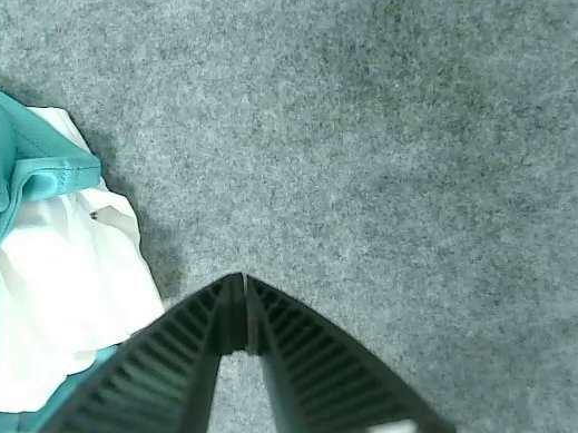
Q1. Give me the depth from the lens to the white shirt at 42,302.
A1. 8.3 inches

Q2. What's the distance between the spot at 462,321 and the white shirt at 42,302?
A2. 7.6 inches

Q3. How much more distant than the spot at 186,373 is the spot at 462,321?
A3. 6.1 inches

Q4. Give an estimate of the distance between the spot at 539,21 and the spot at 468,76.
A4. 1.5 inches

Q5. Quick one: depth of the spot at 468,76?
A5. 9.0 inches

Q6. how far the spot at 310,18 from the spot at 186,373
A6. 7.0 inches

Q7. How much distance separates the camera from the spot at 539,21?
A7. 8.8 inches

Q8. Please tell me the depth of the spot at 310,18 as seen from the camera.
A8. 8.8 inches

